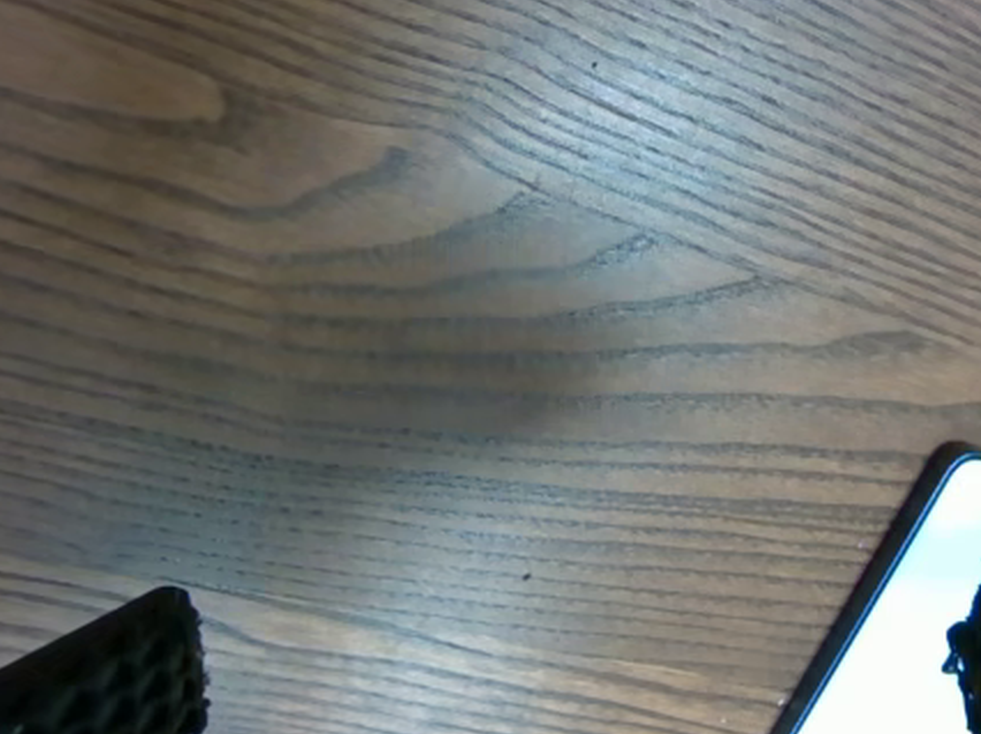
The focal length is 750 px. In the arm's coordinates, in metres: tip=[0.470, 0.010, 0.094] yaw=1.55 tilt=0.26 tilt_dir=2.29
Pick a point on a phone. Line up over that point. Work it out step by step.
Phone: pixel (873, 723)
Where the gripper would land: (484, 386)
Error right in the image ≈ 0.124 m
Error up in the image ≈ -0.119 m
Image right, in the arm's axes = (cos(yaw), sin(yaw)) = (cos(1.55), sin(1.55)) = (0.021, 1.000)
Image up, in the arm's axes = (-sin(yaw), cos(yaw)) = (-1.000, 0.021)
Move = error right × image right + error up × image up = 0.124 × (0.021, 1.000) + (-0.119) × (-1.000, 0.021) = (0.122, 0.122) m
New position = tip + move = (0.470, 0.010) + (0.122, 0.122) = (0.592, 0.132) m
Distance to move = √(0.122² + 0.122²) = 0.173 m
Already lined up (within 0.02 m)? 0.173 ≥ 0.02, so no
